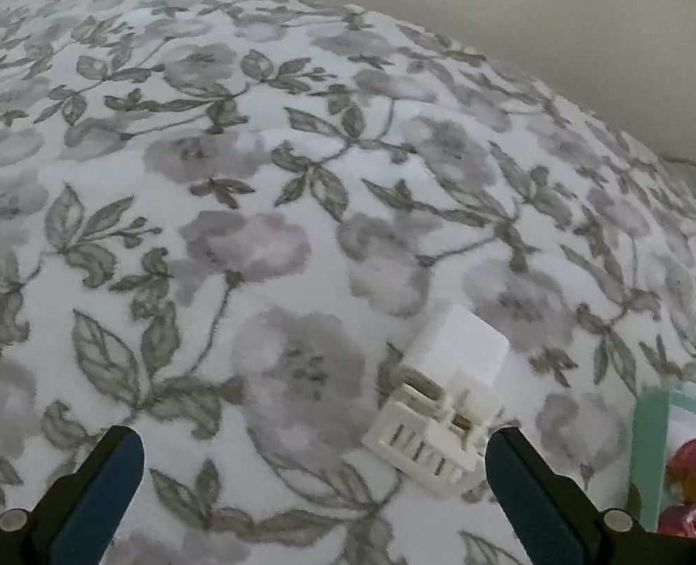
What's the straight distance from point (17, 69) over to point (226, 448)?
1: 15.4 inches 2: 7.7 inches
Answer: 1
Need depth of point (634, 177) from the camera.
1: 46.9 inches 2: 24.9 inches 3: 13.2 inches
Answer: 3
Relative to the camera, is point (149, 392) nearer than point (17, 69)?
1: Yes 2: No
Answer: 1
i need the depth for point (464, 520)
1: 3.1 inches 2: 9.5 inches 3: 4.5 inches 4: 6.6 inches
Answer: 4
